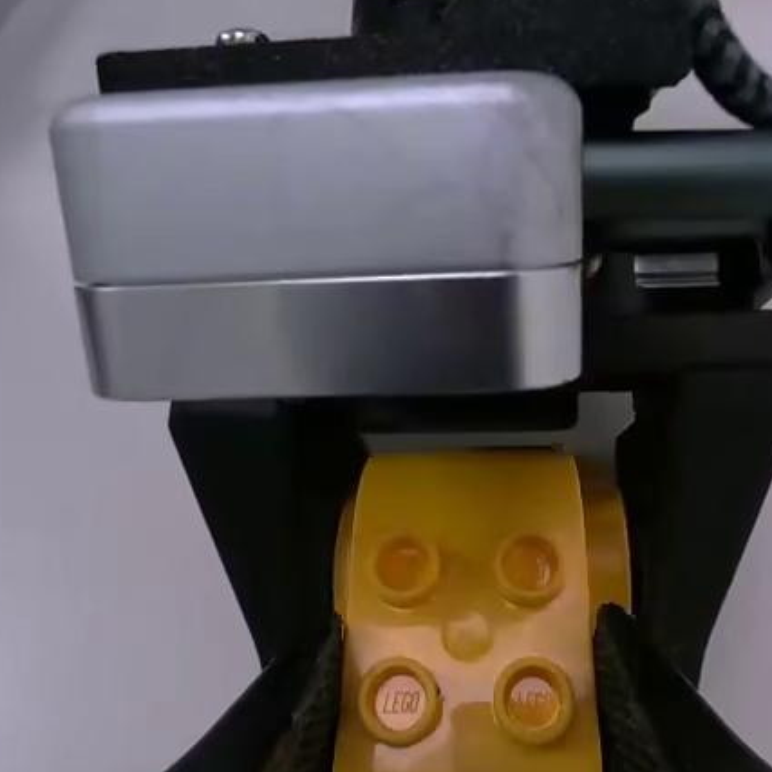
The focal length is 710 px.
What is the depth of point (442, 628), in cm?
8.9
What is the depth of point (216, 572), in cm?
16.8
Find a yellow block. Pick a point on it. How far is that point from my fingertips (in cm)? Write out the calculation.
Where the fingertips would meet: at (472, 651), depth ~ 9.5 cm
Yellow block: at (478, 564), depth ~ 9.3 cm
Ahead = object depth - fingertip depth = 9.3 - 9.5 = -0.2 cm
Right of the fingertips ~ 0.1 cm
Down from the fingertips ~ -1.2 cm
Total distance = sqrt(ahead**2 + right**2 + down**2) = sqrt((-0.2)**2 + 0.1**2 + (-1.2)**2) = 1.2 cm
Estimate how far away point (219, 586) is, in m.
0.17
